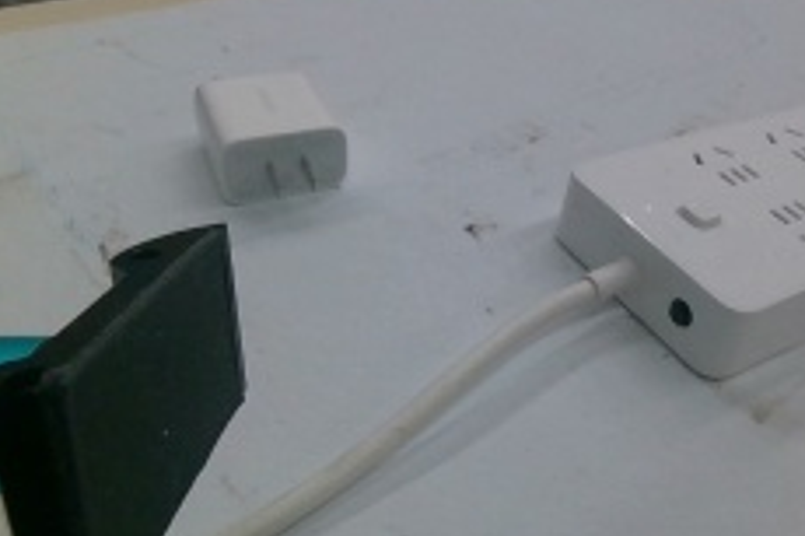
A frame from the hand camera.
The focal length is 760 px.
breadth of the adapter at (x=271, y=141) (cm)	4.5
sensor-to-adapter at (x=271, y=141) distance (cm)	27.0
